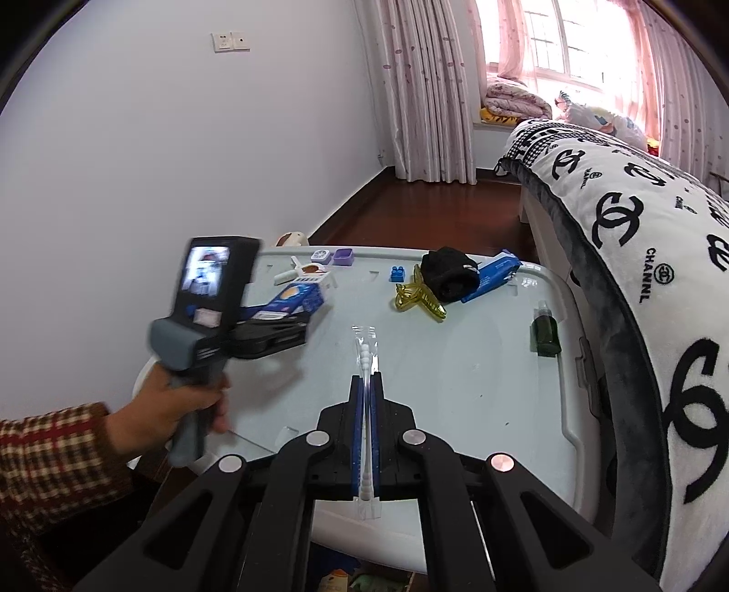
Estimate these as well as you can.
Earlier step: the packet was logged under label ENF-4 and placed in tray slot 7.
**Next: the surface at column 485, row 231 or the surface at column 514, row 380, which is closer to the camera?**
The surface at column 514, row 380.

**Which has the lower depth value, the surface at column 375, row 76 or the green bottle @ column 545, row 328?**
The green bottle @ column 545, row 328.

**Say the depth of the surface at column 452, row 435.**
247 mm.

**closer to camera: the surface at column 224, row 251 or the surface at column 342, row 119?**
The surface at column 224, row 251.

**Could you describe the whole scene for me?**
A pale table with a few small items on it, including a dark green bottle, a black fabric bundle and a shiny gold object, stands in a bedroom beside a bed with a black-and-white patterned cover. On the left, a hand in a plaid sleeve holds a dark handheld device with a small screen, and black gripper fingers reach in from the bottom around a clear packet. Behind the table are a reddish-brown floor, patterned curtains and a bright window.

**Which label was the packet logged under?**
Label ENF-4

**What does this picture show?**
It shows a black gripper at a pale table scattered with small items in a bedroom, with a person's hand holding a handheld device on the left.

